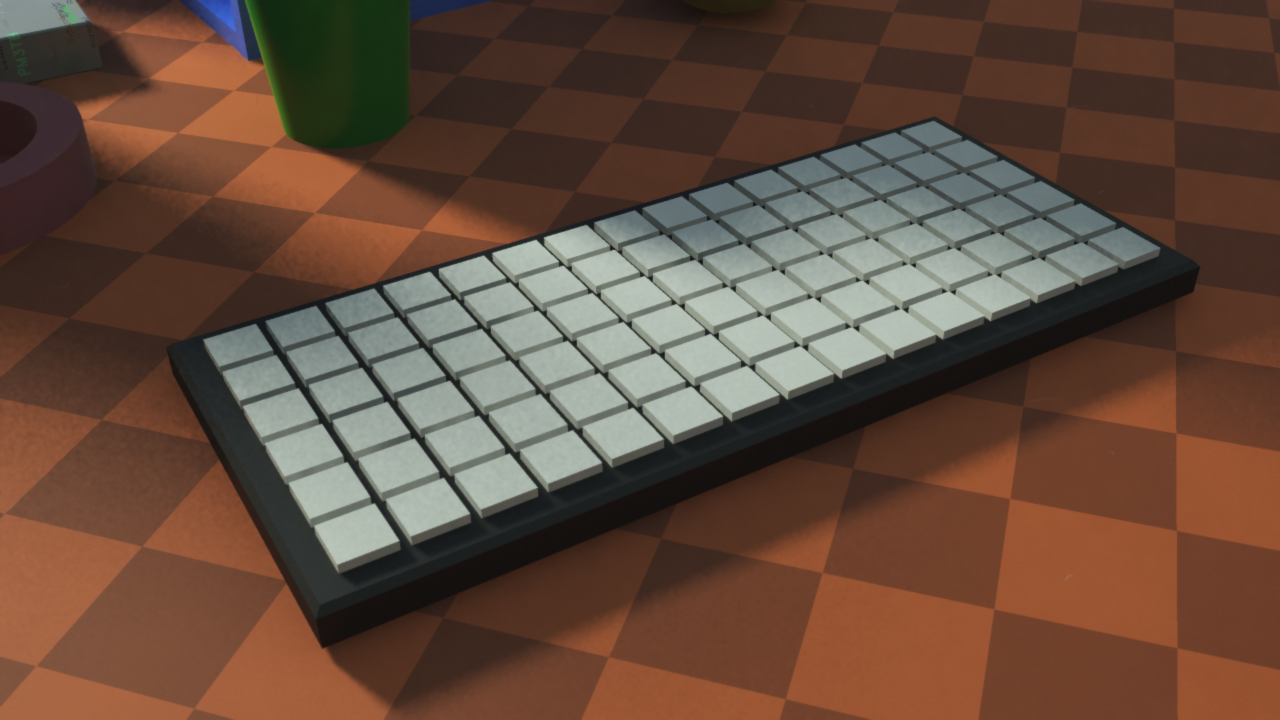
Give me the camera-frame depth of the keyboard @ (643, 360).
The depth is 39.4 cm.
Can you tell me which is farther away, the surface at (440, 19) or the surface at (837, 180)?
The surface at (440, 19), by depth.
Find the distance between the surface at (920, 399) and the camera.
I'd say 40.0 cm.
